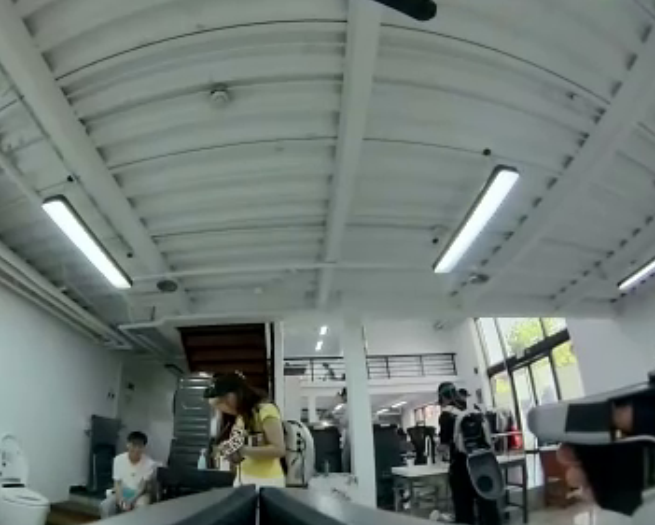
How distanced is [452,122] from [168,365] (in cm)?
498.8

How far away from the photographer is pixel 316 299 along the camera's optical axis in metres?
3.561

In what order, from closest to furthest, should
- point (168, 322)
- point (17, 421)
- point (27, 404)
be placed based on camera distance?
point (17, 421), point (27, 404), point (168, 322)

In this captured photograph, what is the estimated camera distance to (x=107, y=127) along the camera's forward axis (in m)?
1.521

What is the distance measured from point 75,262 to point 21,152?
4.698 ft

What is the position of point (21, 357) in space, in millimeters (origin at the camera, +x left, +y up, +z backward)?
(3257, -793, -1791)

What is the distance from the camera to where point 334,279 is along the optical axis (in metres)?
3.466

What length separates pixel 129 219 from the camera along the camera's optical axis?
204.6 cm

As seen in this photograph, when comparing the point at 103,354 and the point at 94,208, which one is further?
the point at 103,354

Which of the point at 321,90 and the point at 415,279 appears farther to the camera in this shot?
the point at 415,279

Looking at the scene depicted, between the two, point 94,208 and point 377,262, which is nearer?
point 94,208

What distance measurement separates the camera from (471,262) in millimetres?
3424

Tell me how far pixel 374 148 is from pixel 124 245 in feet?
7.792

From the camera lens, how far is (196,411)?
282.7cm

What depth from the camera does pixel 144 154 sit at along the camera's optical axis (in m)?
1.758

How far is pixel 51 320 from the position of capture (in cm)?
239.5

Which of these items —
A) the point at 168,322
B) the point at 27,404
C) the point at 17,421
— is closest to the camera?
the point at 17,421

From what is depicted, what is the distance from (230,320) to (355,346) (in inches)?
64.55

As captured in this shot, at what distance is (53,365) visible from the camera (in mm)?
2254

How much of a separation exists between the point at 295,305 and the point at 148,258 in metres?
1.841

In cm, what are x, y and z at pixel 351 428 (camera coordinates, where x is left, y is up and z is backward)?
(-34.2, -178.2, -277.1)

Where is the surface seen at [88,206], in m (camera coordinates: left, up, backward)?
(1.947, 0.617, -1.919)

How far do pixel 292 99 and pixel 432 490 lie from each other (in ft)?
12.654
